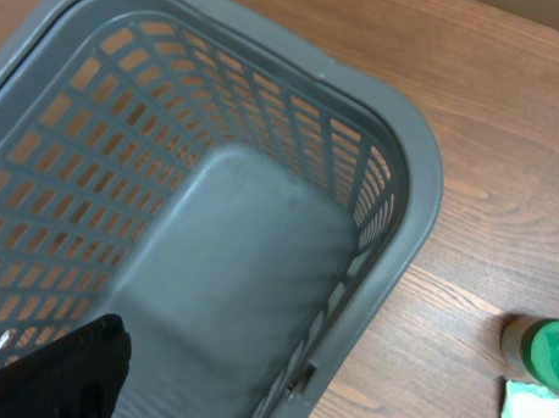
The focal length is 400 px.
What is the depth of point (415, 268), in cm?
48.4
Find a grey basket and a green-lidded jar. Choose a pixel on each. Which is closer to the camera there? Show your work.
Grey basket: at (189, 178), depth ≈ 50.4 cm
Green-lidded jar: at (535, 340), depth ≈ 37.6 cm
Depths: 37.6 < 50.4
Closer: green-lidded jar
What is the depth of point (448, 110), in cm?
52.8
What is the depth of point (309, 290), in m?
0.465
